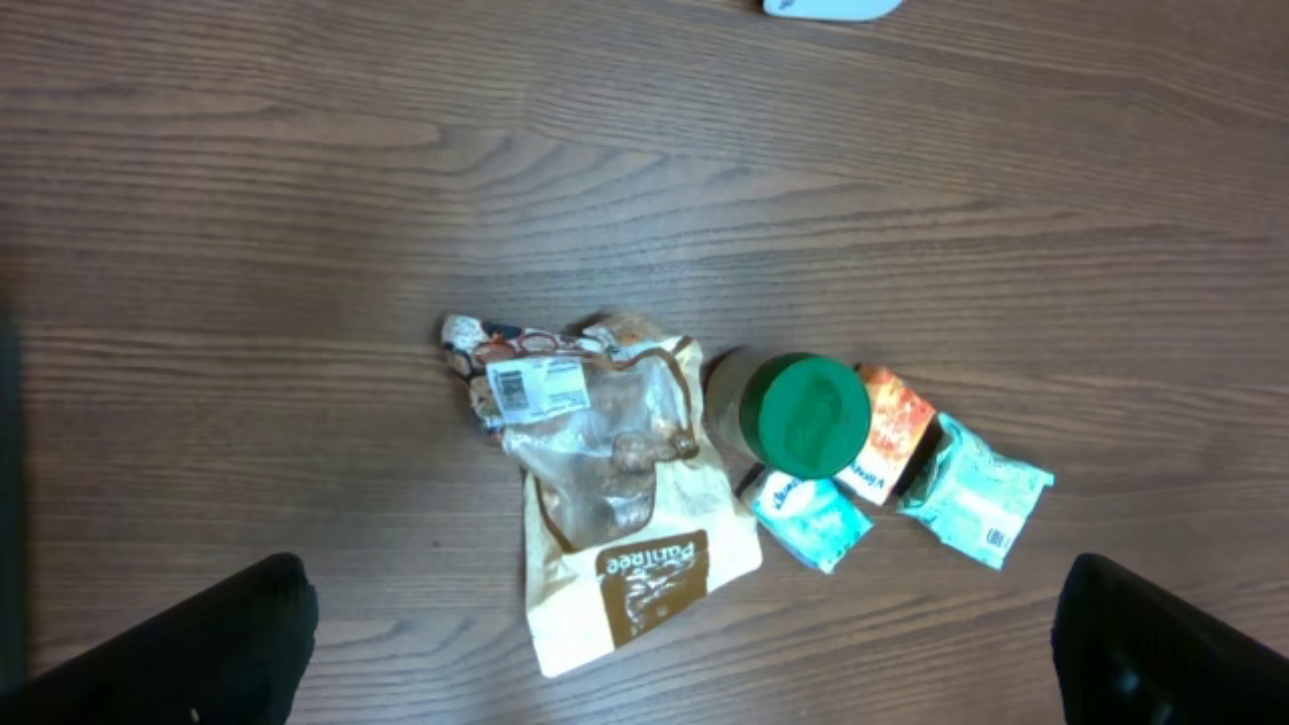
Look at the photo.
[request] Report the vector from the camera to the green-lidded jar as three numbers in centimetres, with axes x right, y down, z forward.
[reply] (7.4, 2.3, 33.7)
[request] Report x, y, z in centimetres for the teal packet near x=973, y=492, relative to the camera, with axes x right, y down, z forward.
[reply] (21.9, 8.6, 43.7)
